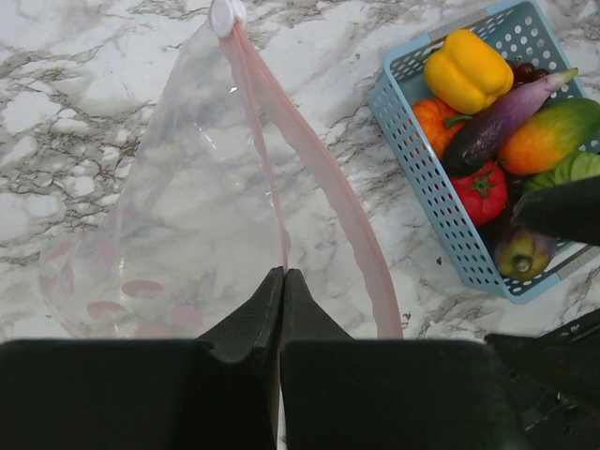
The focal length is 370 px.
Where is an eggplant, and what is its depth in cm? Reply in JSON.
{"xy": [480, 140], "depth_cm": 36.7}
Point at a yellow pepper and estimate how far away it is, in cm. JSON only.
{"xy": [467, 74], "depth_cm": 37.8}
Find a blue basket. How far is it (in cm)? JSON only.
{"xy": [513, 25], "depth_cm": 44.1}
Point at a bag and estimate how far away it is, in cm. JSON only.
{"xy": [213, 210], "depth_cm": 41.9}
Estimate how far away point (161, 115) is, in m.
0.415
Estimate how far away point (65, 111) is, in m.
0.397
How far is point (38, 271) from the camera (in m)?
0.378
